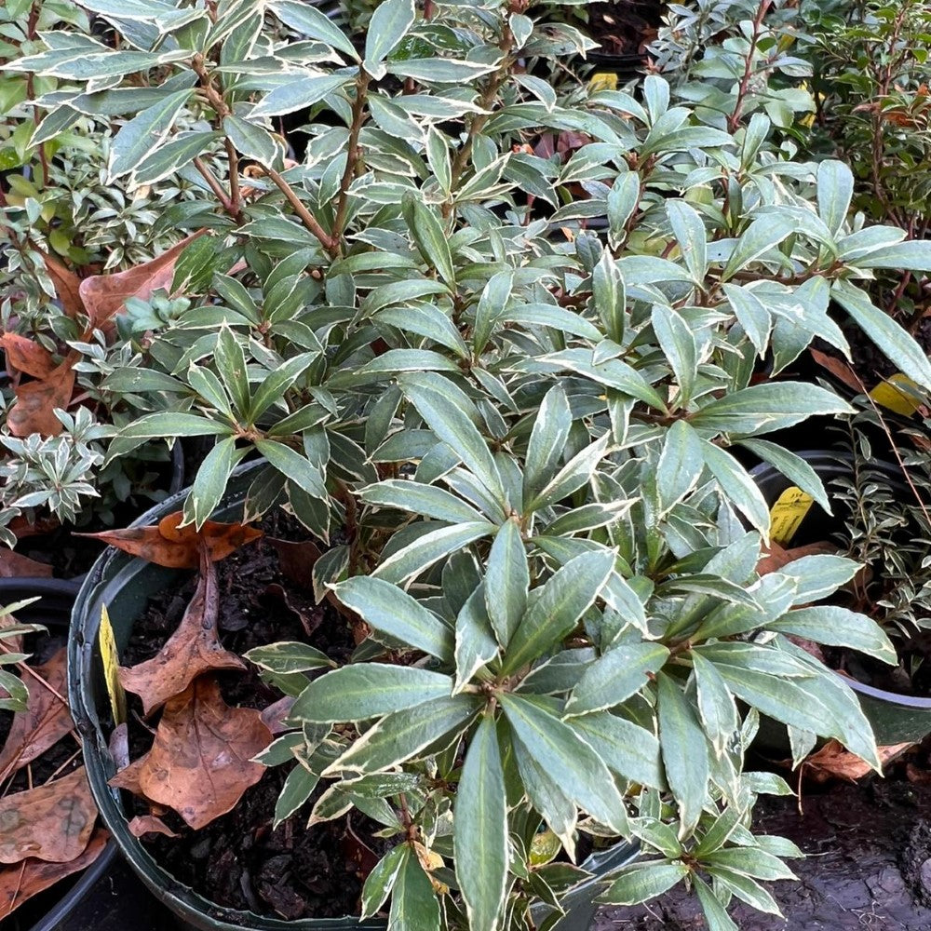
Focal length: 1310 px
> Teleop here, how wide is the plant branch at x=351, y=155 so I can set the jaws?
0.5 cm
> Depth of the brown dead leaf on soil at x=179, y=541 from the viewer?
61.8 cm
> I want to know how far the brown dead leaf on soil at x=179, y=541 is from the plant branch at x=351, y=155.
21.1 cm
